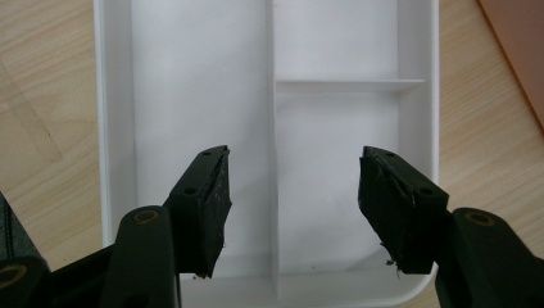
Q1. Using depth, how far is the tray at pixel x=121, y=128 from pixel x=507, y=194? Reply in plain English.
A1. Close to 220mm.

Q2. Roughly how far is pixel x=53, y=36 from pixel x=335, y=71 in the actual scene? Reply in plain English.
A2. My estimate is 150mm.

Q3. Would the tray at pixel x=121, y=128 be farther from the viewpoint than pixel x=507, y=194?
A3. no

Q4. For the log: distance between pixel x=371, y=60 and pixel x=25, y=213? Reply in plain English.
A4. I'd say 205mm.

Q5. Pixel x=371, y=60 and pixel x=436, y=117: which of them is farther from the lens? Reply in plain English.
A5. Pixel x=371, y=60 is farther.

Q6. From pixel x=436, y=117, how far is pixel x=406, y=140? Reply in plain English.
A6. That's roughly 24mm.

